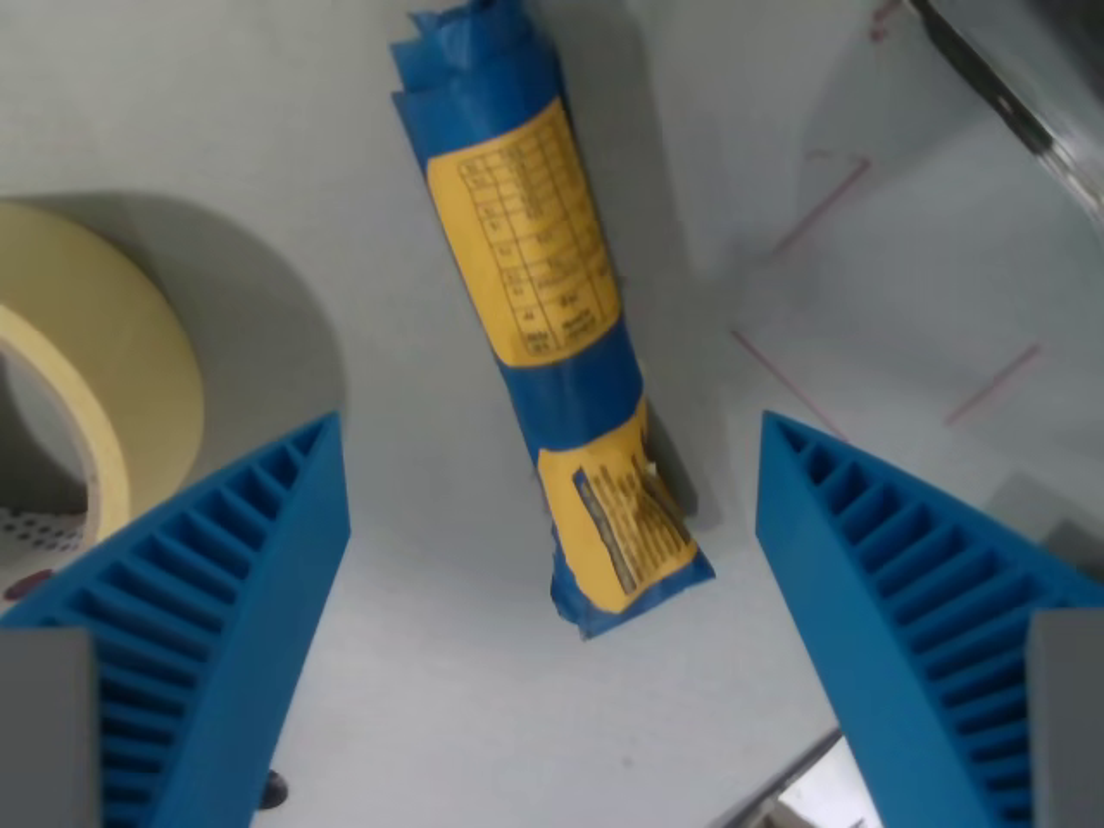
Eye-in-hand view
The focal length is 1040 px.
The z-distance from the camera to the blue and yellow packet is 21 centimetres.
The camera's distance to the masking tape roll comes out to 23 centimetres.
